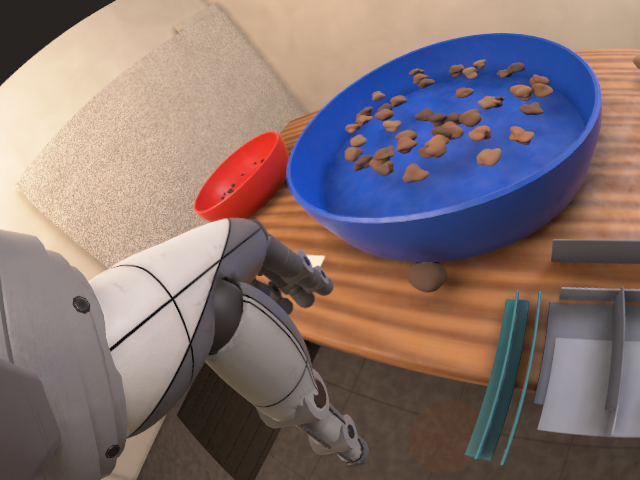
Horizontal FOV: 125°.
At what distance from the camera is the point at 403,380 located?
40.73 inches

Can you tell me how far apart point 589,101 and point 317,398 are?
66.0cm

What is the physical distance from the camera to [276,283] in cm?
21.0

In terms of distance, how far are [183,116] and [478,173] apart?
71.74 inches

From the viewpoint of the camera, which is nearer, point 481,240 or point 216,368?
point 216,368

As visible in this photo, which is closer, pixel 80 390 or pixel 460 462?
pixel 80 390

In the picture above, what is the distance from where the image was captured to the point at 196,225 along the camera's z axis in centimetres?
179.4

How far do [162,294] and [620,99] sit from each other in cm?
87.8

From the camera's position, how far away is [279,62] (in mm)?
2118

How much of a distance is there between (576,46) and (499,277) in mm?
1846

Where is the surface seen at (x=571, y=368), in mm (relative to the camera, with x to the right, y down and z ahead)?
(306, 156, 238)

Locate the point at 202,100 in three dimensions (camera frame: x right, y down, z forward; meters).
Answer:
(-0.819, -0.972, 1.769)

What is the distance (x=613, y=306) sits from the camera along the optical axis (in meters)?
0.234

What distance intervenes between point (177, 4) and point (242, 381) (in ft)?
8.697

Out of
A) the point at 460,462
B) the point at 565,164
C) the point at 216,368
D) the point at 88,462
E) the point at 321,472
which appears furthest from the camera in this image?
the point at 321,472

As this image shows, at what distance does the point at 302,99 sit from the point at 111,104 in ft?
5.235

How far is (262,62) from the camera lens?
2127 millimetres

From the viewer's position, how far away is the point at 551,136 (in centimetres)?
44.1

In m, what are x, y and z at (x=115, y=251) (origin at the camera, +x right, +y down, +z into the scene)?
(-1.173, 0.066, 1.395)

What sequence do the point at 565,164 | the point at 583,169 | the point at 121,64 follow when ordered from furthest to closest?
the point at 121,64 > the point at 583,169 > the point at 565,164

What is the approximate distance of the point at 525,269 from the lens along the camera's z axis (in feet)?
1.179

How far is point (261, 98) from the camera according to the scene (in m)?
2.145

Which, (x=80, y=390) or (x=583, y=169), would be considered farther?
(x=583, y=169)
